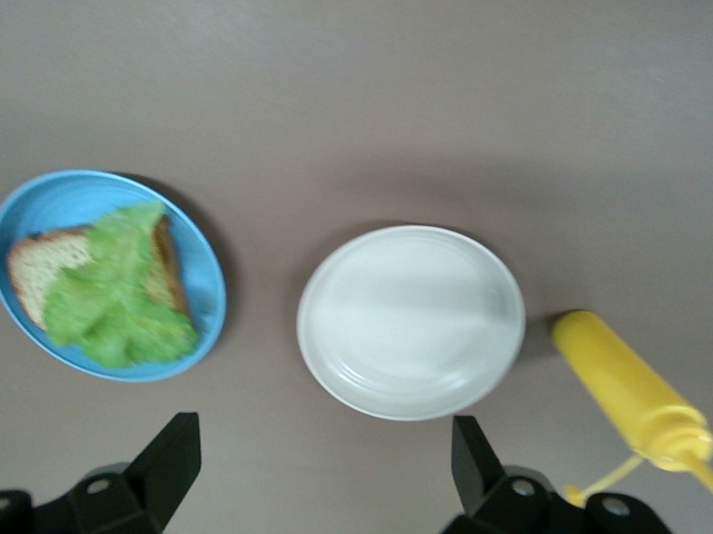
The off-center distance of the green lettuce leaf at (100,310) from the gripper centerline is 21 cm to the left.
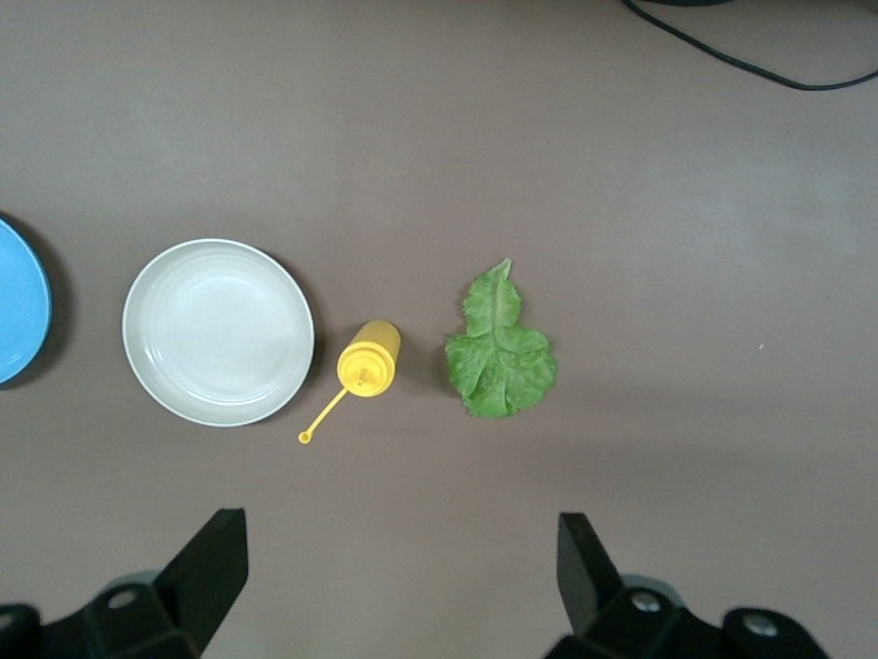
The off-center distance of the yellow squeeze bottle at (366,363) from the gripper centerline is 5 cm to the left.
